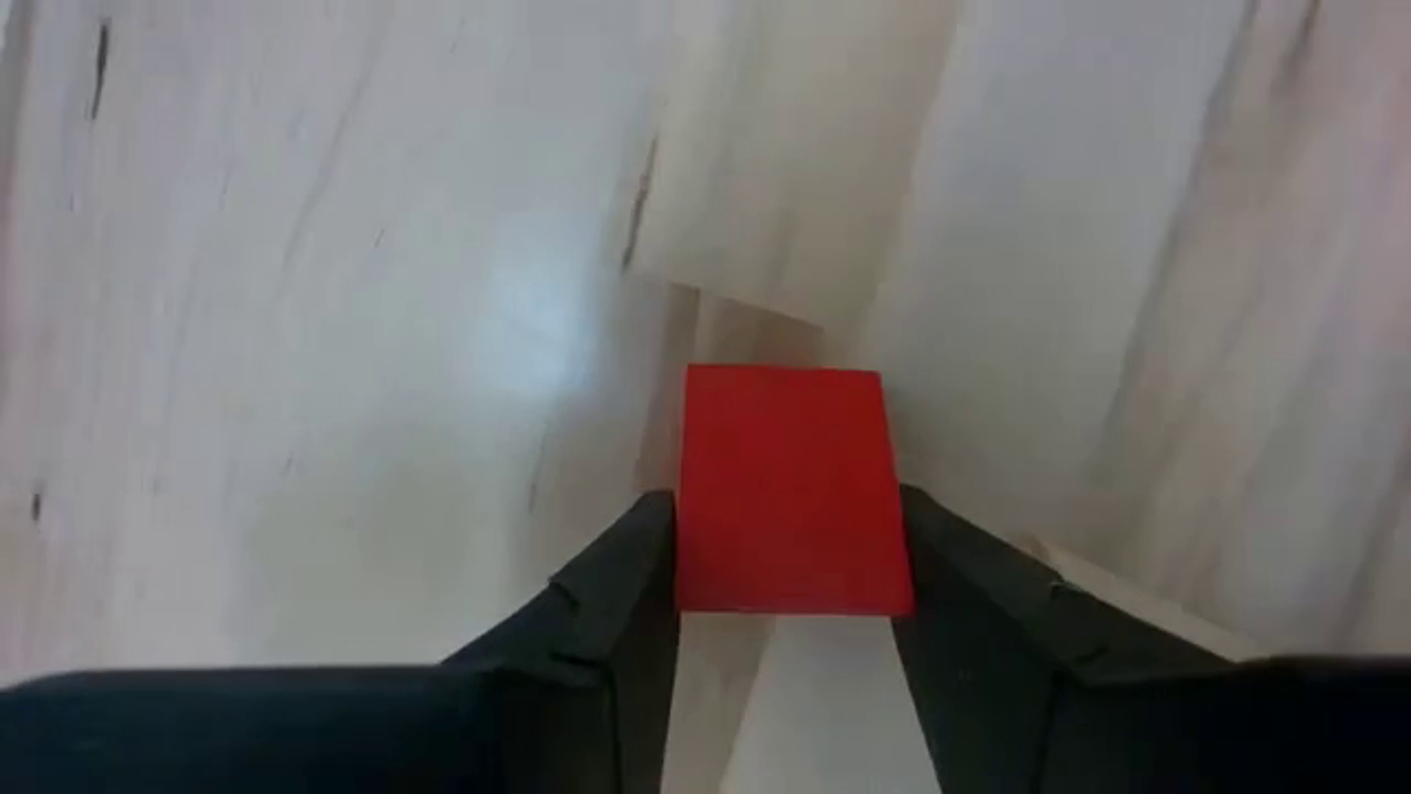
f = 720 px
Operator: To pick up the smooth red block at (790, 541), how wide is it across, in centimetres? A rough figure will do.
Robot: approximately 3cm
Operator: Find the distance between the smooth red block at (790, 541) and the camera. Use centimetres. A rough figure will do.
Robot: approximately 9cm
